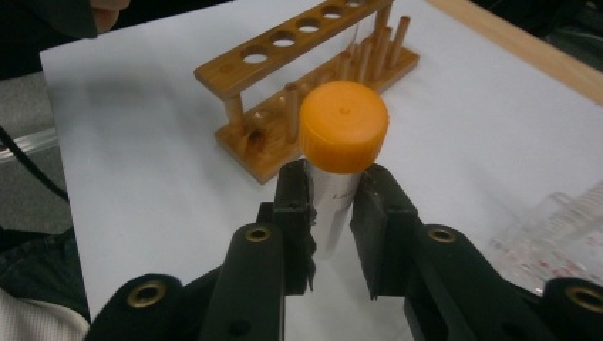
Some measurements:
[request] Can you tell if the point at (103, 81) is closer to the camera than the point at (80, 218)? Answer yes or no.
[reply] No
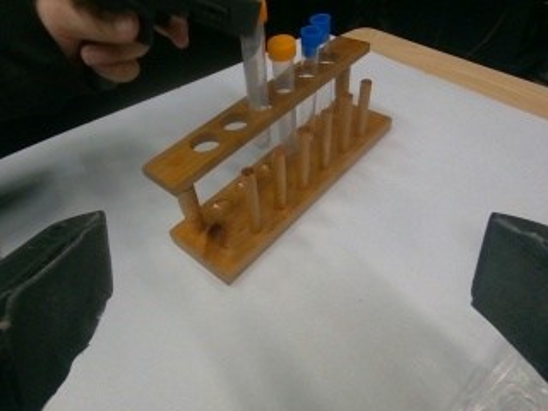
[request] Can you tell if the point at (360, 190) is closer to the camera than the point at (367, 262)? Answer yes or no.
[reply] No
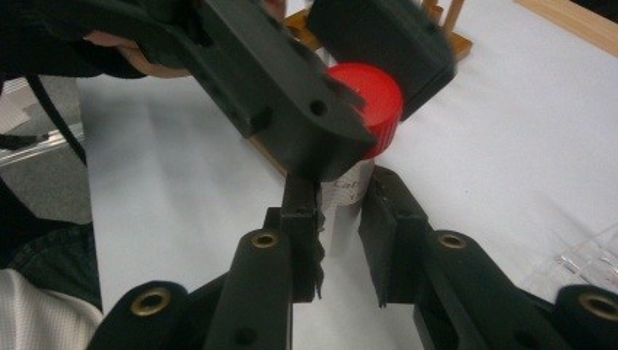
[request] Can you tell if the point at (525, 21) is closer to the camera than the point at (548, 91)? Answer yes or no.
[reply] No
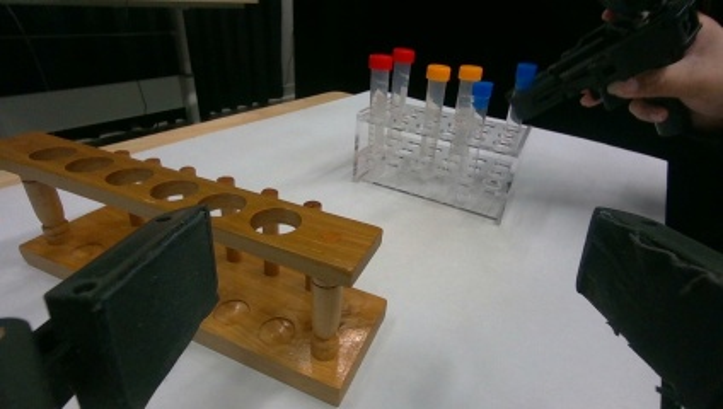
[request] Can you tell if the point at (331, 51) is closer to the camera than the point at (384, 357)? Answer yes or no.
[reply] No
